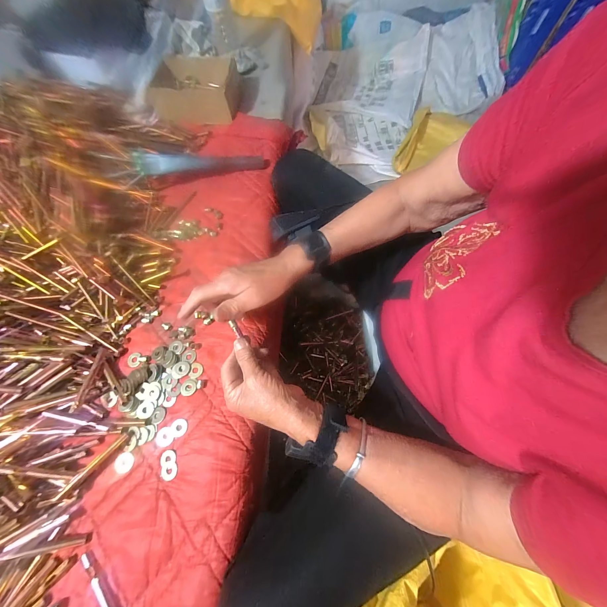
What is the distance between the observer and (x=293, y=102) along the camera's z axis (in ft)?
3.209

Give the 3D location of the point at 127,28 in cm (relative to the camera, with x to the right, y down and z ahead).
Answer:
(-41.0, -63.7, 59.7)

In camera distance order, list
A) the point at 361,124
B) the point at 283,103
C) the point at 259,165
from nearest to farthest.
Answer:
1. the point at 259,165
2. the point at 283,103
3. the point at 361,124

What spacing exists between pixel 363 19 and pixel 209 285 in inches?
64.85

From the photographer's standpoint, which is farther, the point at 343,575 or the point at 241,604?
the point at 343,575

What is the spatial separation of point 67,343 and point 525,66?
189.5 centimetres

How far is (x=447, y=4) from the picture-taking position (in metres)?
1.235

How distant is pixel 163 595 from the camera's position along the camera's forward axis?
28.3 cm

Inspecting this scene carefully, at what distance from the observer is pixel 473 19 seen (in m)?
1.108

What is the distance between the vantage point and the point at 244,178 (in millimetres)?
525

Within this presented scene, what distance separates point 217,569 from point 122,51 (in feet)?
3.364

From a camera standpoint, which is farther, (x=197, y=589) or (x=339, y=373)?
(x=339, y=373)

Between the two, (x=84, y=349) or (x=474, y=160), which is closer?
(x=474, y=160)

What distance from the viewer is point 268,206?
500 mm

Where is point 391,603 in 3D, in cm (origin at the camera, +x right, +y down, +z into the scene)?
(10.7, 36.6, 31.4)

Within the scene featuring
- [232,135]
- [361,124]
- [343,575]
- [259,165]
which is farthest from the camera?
[361,124]

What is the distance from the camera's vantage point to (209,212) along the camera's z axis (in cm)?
50.3

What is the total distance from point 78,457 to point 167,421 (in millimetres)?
119

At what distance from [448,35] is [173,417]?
1.734m

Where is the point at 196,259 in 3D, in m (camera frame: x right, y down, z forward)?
(-0.191, -0.079, 0.459)

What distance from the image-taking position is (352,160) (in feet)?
3.703

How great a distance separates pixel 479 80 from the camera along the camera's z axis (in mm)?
1113

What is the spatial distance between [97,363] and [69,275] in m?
0.154
